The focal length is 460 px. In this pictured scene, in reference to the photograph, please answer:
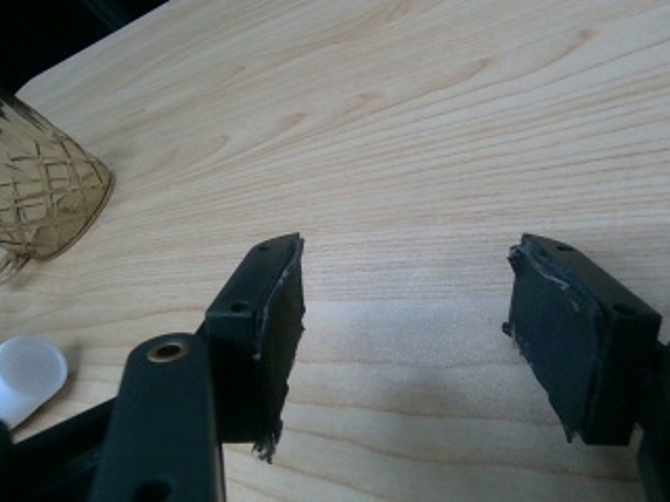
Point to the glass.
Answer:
(15, 199)

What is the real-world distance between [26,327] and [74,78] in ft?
1.216

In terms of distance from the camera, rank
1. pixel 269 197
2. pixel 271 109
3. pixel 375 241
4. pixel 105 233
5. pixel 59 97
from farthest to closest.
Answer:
pixel 59 97 > pixel 105 233 > pixel 271 109 > pixel 269 197 > pixel 375 241

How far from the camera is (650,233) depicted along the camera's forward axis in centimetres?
9.9

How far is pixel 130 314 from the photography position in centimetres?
19.6

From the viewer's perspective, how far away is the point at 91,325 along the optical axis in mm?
209

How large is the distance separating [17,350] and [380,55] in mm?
188

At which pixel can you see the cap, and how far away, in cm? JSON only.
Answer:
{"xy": [9, 379], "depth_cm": 17.1}

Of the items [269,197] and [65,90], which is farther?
[65,90]

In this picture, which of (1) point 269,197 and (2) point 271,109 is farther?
(2) point 271,109

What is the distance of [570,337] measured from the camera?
7.1 centimetres

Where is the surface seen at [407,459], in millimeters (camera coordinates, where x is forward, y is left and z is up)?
(103, -17, -48)

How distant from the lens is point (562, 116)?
0.426ft

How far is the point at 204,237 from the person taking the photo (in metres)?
0.198

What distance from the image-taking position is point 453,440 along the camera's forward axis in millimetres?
100

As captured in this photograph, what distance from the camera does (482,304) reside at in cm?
11.3

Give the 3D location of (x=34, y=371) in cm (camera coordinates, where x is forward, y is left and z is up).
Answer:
(17.9, 11.3, -4.6)

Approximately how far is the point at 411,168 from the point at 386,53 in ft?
0.248
